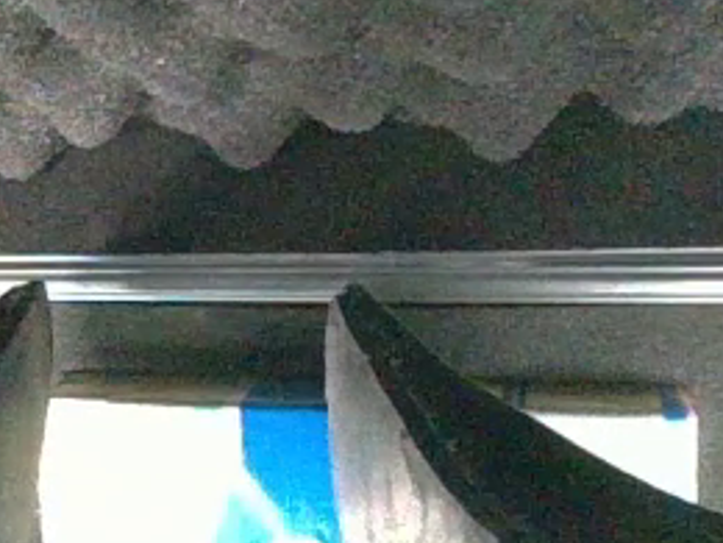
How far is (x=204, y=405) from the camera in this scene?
154mm

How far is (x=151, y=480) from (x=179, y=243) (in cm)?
3.4

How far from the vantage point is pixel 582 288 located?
0.150m

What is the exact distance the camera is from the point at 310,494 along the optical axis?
15.3cm

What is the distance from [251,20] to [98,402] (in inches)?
2.97

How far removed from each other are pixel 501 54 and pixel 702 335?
0.058 metres

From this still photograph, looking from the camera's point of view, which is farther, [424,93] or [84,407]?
[84,407]

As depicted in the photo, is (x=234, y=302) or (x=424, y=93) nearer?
(x=424, y=93)

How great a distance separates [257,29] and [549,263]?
2.48 inches

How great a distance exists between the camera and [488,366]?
0.156 m

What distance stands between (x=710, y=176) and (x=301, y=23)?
0.204 ft

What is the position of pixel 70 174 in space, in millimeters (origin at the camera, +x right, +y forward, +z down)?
(-42, 152, -14)

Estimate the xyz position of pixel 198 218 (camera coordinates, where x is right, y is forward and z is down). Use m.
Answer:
(-0.023, 0.150, -0.007)

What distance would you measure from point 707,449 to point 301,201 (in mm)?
62

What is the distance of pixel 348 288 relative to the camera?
0.495 ft

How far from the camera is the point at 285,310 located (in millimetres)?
159

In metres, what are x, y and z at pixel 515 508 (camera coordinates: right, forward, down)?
(0.011, 0.081, 0.016)

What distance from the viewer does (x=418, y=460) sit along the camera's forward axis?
3.76 inches

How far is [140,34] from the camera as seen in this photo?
0.371ft

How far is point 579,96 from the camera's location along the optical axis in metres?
0.139
